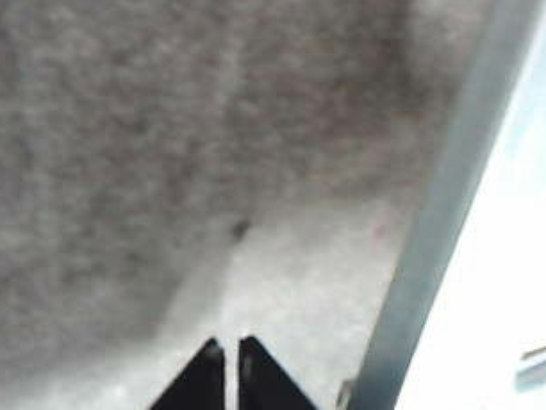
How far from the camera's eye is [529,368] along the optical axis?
124 millimetres

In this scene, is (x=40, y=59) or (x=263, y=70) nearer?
(x=40, y=59)

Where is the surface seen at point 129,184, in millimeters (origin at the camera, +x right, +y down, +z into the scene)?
(-20, -3, 112)

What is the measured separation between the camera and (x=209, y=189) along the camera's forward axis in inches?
4.85

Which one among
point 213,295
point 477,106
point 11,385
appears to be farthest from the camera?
point 213,295

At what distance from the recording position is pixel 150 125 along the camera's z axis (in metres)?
0.111

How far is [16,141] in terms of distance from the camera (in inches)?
3.84

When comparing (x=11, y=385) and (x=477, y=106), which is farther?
(x=11, y=385)

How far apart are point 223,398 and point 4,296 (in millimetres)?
32

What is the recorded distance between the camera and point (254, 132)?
0.125m

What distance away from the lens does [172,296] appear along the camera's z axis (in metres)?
0.127

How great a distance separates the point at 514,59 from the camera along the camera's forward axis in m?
0.084

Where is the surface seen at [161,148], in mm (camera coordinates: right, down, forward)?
(-16, -8, 114)

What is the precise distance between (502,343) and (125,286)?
0.175 feet

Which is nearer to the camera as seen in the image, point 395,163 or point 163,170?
point 163,170

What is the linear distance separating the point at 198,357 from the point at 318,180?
0.042 metres

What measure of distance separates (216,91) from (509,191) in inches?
1.74

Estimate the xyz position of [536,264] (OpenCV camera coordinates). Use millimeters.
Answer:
(34, 8, 107)

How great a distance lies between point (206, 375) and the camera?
0.346 feet

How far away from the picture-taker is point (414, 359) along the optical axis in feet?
0.308

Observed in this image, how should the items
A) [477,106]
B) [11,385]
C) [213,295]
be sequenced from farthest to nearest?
1. [213,295]
2. [11,385]
3. [477,106]
